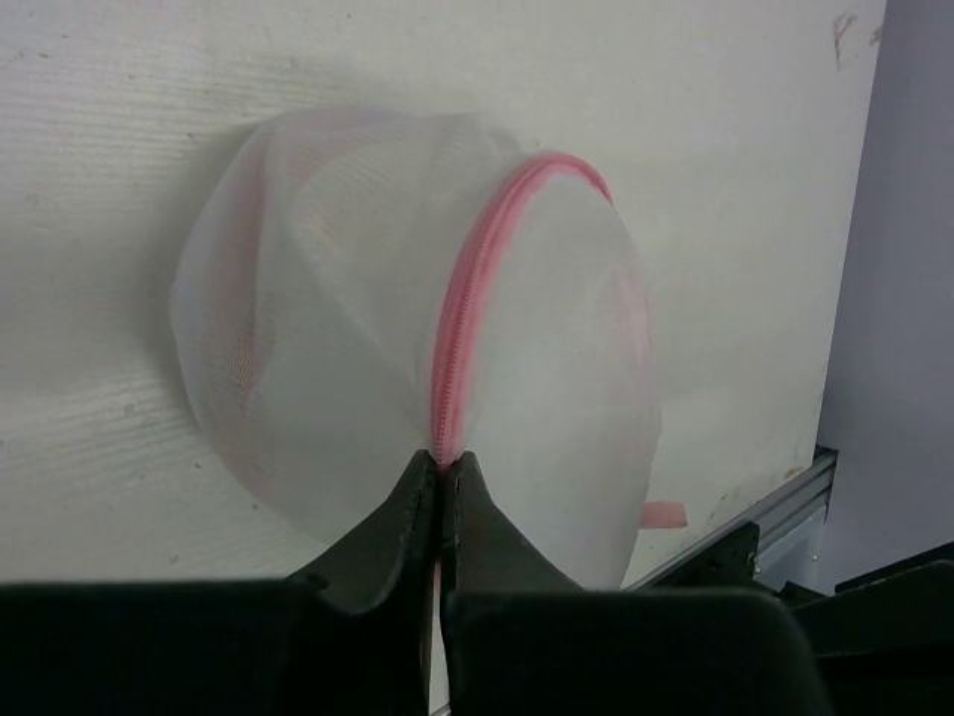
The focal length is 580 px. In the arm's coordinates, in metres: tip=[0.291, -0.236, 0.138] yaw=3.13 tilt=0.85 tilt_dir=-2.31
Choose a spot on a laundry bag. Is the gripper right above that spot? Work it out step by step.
Laundry bag: at (358, 299)
Going straight down, the gripper lands at: (294, 369)
Error right in the image ≈ 0.024 m
Error up in the image ≈ 0.027 m
Image right, in the arm's axes = (cos(yaw), sin(yaw)) = (cos(3.13), sin(3.13)) = (-1.000, 0.012)
Image up, in the arm's axes = (-sin(yaw), cos(yaw)) = (-0.012, -1.000)
Move = error right · image right + error up · image up = 0.024 · (-1.000, 0.012) + 0.027 · (-0.012, -1.000) = (-0.024, -0.027) m
New position = tip + move = (0.291, -0.236) + (-0.024, -0.027) = (0.267, -0.263) m
Length of the move = √((-0.024)² + (-0.027)²) = 0.036 m
Lined up (within 0.02 m)? 0.036 ≥ 0.02, so no
